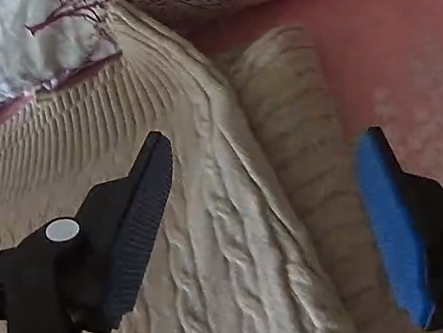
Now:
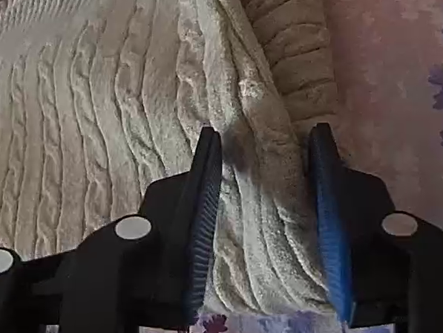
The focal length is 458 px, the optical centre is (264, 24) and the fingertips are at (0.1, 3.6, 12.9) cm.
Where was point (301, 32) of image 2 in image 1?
[349, 235]
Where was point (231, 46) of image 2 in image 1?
[274, 231]
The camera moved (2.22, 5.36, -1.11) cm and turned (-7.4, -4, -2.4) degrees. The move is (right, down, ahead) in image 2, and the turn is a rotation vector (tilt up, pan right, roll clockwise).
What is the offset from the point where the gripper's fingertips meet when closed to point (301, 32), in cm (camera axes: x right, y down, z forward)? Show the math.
In image 1: (349, 235)
Lens distortion: too large to triangulate
Estimated depth ≈ 15.5 cm
Right of the camera = (x − centre x) × depth / focal length = (301 − 264) × 15.5 / 458 = 1.3 cm
Down from the camera = (y − centre y) × depth / focal length = (32 − 24) × 15.5 / 458 = 0.3 cm
From the fingertips = (right, down, depth) − fingertips = (1.3, 0.3, 15.5) − (0.1, 3.6, 12.9) = (1.2, -3.3, 2.6) cm
Between the fingers? no
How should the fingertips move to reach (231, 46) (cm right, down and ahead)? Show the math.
In image 1: (274, 231)
Lens distortion: too large to triangulate
Estimated depth ≈ 14.9 cm
Right of the camera = (x − centre x) × depth / focal length = (231 − 264) × 14.9 / 458 = -1.1 cm
Down from the camera = (y − centre y) × depth / focal length = (46 − 24) × 14.9 / 458 = 0.7 cm
From the fingertips = (right, down, depth) − fingertips = (-1.1, 0.7, 14.9) − (0.1, 3.6, 12.9) = (-1.2, -2.9, 2.0) cm
Between the fingers? no
